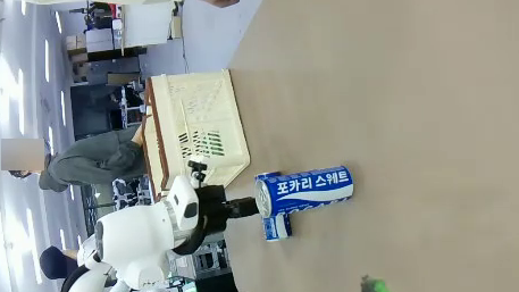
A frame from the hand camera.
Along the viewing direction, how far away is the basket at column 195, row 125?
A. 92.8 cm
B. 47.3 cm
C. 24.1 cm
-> A. 92.8 cm
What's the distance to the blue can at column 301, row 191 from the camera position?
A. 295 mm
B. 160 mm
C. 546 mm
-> C. 546 mm
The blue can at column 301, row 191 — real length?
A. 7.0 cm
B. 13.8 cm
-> B. 13.8 cm
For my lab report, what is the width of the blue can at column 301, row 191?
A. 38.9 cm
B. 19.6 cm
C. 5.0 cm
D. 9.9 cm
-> C. 5.0 cm
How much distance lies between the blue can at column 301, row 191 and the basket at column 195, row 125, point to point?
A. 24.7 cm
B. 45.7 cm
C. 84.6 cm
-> B. 45.7 cm
